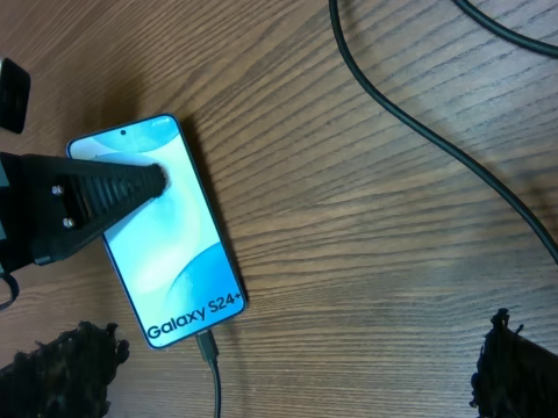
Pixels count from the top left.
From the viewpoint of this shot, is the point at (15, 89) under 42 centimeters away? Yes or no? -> yes
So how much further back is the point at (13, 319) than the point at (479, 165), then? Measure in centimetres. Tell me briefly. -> Approximately 34.8 centimeters.
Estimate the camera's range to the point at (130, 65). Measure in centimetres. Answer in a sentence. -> It's about 31.6 centimeters away.
